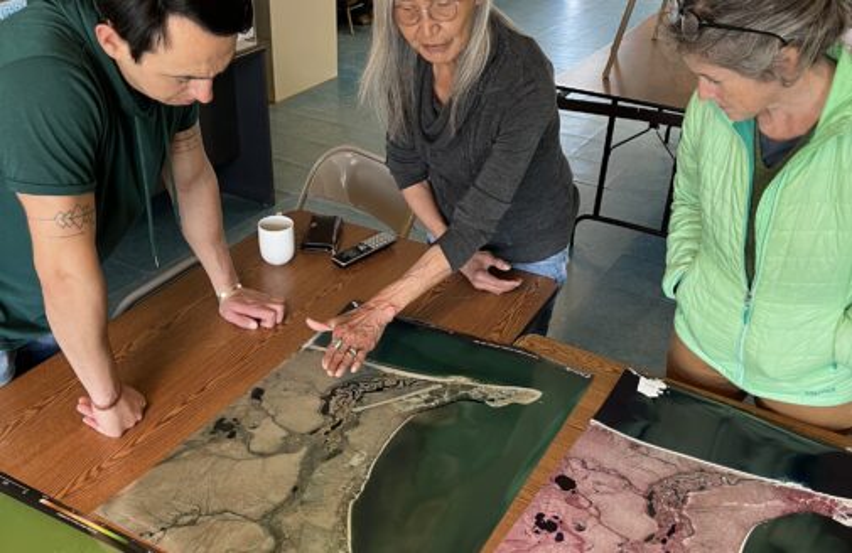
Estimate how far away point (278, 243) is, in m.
1.578
